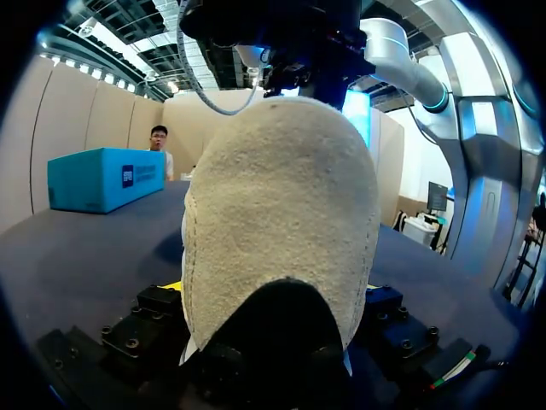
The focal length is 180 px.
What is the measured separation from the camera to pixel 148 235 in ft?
0.72

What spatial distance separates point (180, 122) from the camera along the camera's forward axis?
2134mm

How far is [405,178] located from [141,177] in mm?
3444

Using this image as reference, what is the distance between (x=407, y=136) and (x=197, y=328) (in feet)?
12.33

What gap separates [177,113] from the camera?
2.11m

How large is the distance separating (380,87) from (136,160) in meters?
4.96

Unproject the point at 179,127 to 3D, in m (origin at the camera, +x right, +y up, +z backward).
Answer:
(-1.305, 1.163, -2.147)

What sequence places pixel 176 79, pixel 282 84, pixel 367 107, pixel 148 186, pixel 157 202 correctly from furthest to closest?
pixel 176 79 > pixel 367 107 > pixel 148 186 > pixel 157 202 > pixel 282 84

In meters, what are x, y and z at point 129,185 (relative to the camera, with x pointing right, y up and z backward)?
(-0.366, 0.061, -0.358)

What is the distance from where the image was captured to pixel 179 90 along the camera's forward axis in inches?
172.07

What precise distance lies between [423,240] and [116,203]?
2.40 metres

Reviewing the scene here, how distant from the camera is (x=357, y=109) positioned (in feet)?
5.20

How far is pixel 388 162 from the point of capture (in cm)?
225.0

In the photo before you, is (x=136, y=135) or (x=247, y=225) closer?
(x=247, y=225)

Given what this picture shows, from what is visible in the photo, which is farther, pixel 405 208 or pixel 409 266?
pixel 405 208

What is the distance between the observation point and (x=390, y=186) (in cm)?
235.8

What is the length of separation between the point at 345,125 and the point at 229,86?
19.218 ft

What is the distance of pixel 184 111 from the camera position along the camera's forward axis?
2099 mm

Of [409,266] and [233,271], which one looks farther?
[409,266]

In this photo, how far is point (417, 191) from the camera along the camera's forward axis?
2.28 m

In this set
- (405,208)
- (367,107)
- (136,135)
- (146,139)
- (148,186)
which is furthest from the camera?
(405,208)

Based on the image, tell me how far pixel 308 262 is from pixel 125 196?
47.9 centimetres

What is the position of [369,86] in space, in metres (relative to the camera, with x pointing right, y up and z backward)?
(2.457, 3.052, -3.221)
